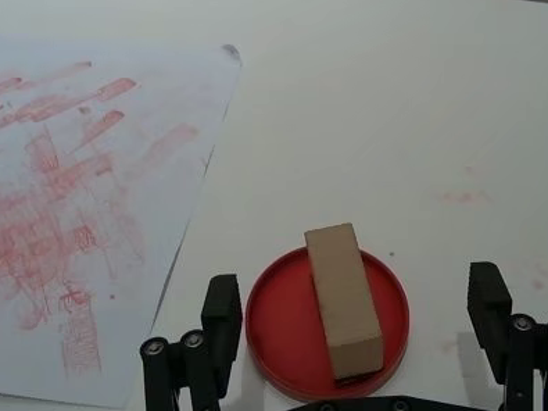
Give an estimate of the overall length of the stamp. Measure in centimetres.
5.5cm end to end.
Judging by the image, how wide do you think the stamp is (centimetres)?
Something like 1.9cm.
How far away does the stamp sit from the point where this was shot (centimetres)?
It's roughly 19.3cm from the lens.
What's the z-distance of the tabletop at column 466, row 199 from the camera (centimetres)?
Roughly 26.8cm from the viewpoint.
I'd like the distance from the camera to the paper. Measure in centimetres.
Estimated at 25.3cm.
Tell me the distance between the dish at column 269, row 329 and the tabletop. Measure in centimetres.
Roughly 11.5cm.
